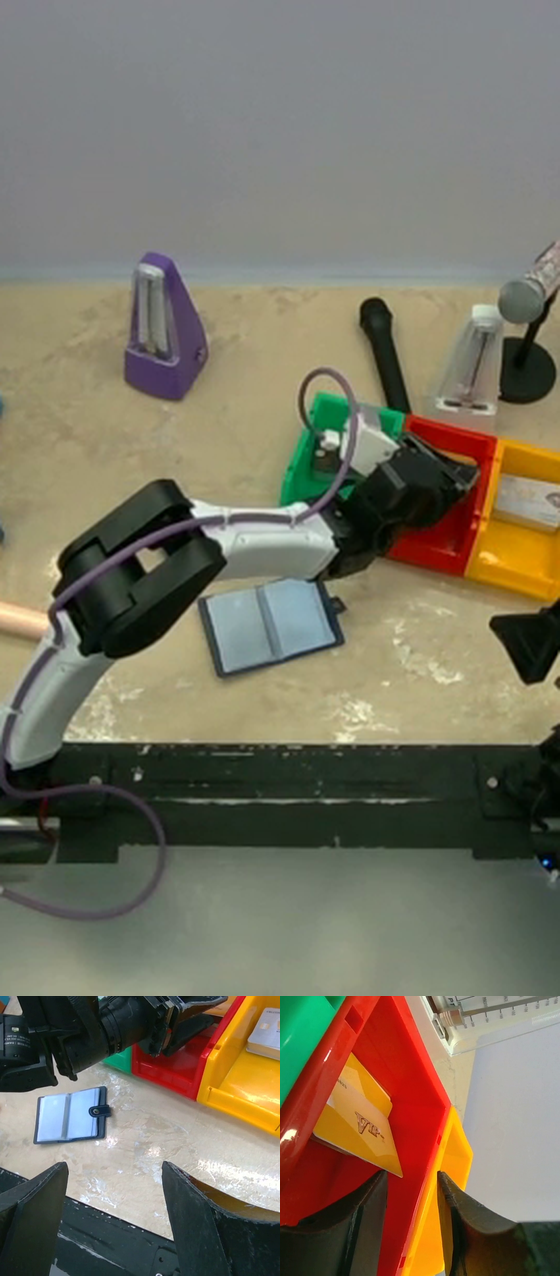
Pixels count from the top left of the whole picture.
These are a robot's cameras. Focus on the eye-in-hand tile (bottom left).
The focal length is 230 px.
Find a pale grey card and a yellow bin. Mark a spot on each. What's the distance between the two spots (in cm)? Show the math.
Pale grey card: at (274, 1032), depth ≈ 29.7 cm
Yellow bin: at (251, 1083), depth ≈ 32.1 cm
Difference across the image ≈ 6.4 cm
Depth difference = 32.1 − 29.7 = 2.4 cm
Total distance = √(difference across the image² + depth difference²) = √(6.4² + 2.4²) = 6.8 cm
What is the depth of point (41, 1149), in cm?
47.6
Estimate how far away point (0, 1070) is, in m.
0.230
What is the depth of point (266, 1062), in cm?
31.9
